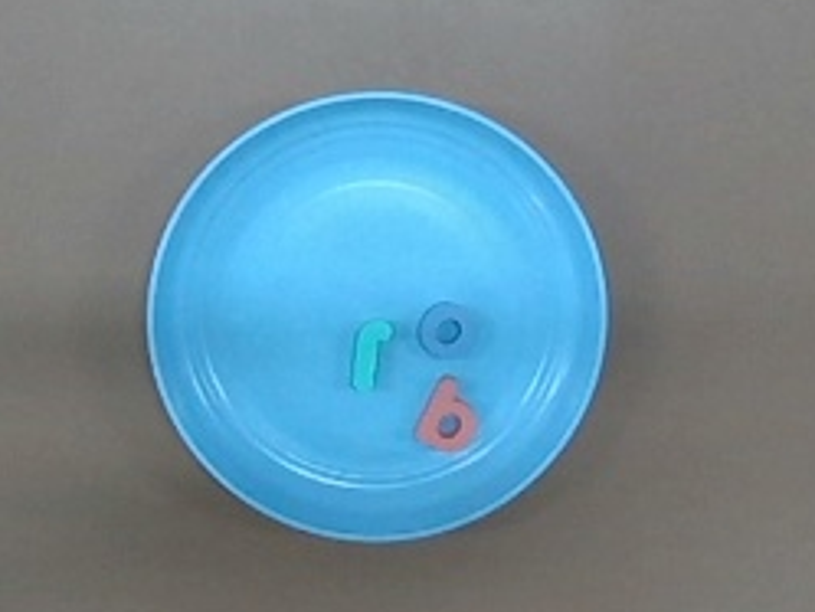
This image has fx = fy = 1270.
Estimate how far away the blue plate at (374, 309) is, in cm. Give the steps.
True span ~ 19.8 cm
Opposite edges: (148, 315), (607, 315)
Span in the image = 607 - 148 = 459 px
Distance = focal length * true span / span in the image = 1270 * 19.8 / 459 = 54.8 cm
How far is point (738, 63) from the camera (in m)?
0.558
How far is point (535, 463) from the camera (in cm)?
56.0
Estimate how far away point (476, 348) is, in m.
0.569
